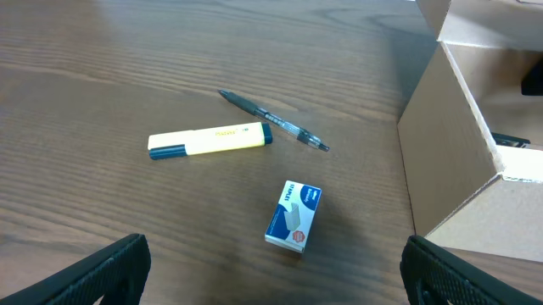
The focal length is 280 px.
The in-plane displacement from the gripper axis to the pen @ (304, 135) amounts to 3.1 cm to the right and 3.5 cm down.
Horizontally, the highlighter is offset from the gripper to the left.
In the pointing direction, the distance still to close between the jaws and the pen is 18.7 cm.
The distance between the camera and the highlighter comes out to 25.9 cm.
